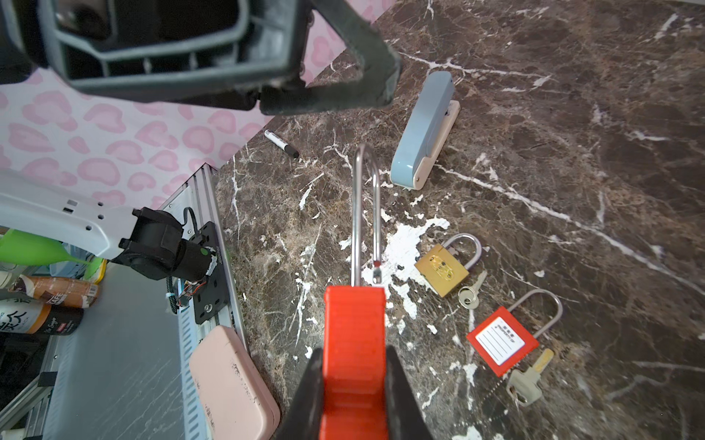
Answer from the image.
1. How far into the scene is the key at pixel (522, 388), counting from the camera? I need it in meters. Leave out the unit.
0.219
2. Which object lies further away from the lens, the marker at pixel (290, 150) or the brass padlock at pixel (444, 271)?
marker
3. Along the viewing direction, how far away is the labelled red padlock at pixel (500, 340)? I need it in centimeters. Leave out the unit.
22.5
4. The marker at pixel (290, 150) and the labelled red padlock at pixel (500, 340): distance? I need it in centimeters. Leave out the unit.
44.9
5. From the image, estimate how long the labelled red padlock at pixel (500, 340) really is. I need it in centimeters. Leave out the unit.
9.2
